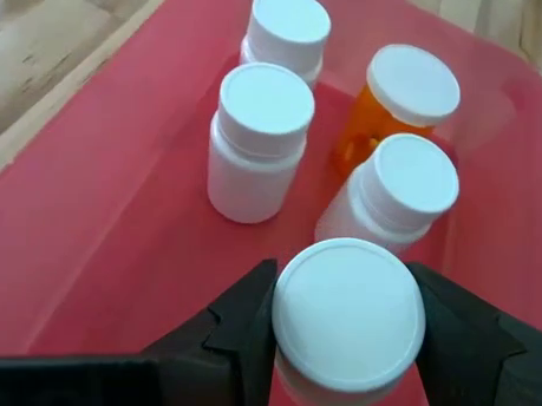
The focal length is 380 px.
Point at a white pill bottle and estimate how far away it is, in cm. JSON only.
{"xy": [347, 313], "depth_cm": 8.6}
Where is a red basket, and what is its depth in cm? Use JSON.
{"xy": [86, 236], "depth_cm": 17.0}
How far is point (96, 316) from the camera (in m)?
0.160
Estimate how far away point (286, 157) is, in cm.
15.2
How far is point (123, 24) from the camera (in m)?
0.236
